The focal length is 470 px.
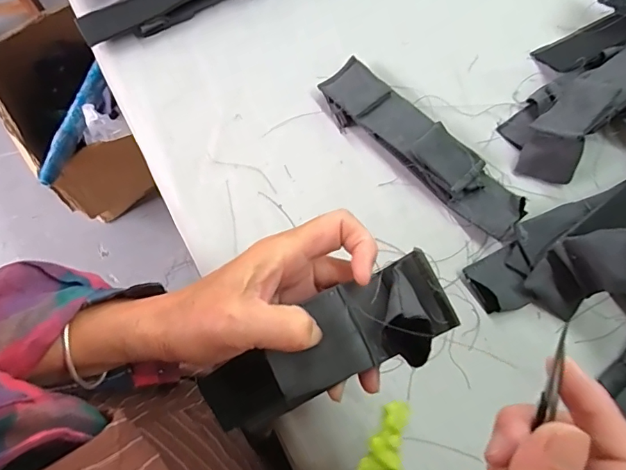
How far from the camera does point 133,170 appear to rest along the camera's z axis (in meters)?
1.04

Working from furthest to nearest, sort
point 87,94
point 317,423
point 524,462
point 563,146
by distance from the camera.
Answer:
point 87,94
point 563,146
point 317,423
point 524,462

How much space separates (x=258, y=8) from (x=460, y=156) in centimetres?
25.2

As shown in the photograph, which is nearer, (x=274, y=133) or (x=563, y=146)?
(x=563, y=146)

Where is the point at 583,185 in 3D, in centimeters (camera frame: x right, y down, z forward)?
(22.1, -4.0, 38.0)

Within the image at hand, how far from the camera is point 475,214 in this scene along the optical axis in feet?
1.20

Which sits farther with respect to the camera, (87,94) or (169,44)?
(87,94)

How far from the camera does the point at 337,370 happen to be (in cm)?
24.5

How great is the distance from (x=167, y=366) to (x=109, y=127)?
675 mm

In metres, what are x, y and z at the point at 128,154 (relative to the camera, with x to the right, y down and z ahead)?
(-0.396, -0.173, 1.001)

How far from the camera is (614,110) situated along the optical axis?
349 mm

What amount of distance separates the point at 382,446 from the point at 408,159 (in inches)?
8.86

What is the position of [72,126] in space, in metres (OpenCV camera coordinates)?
(-0.481, -0.217, 0.932)

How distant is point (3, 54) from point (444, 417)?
51.06 inches

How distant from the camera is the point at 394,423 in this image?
0.24m

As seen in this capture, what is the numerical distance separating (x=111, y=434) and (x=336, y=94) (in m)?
0.31

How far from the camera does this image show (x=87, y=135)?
95.5cm

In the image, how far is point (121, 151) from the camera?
39.05 inches

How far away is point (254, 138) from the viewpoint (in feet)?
1.32

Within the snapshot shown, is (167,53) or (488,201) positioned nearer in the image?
(488,201)

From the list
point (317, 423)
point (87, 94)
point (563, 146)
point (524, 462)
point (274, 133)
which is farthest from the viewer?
point (87, 94)

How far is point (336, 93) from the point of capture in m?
0.40

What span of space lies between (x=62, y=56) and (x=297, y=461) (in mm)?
1205
